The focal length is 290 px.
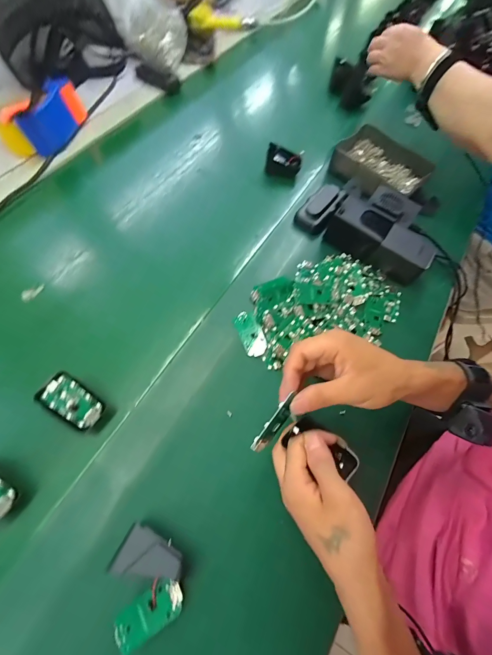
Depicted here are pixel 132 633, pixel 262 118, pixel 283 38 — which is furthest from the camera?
pixel 262 118

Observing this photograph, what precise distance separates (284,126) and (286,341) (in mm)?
1460

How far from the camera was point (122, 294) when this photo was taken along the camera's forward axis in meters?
0.73

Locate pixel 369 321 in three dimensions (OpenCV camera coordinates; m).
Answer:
(0.178, -0.008, 0.414)

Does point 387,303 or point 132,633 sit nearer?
point 132,633

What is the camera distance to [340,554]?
216 mm

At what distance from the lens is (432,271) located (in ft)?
1.55

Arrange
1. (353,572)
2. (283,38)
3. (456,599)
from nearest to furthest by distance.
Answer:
(353,572), (456,599), (283,38)

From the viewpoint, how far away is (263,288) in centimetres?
41.8

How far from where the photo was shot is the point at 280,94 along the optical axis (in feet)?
4.08

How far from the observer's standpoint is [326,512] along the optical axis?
23.0 centimetres

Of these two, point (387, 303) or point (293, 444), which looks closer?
point (293, 444)

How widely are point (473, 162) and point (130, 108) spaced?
764 mm

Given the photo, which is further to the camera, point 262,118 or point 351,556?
point 262,118

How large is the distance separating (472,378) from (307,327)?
0.18 m

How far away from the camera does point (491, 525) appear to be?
31.7 centimetres

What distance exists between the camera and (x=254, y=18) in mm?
814

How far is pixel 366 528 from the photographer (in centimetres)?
22.1

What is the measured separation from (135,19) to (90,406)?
866mm

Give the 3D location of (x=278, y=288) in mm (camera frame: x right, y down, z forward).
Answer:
(47, -55, 419)

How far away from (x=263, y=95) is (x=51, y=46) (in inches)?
34.77

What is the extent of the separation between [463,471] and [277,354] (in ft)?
0.97

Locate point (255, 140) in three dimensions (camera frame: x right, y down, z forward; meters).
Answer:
(0.056, -1.001, 1.580)
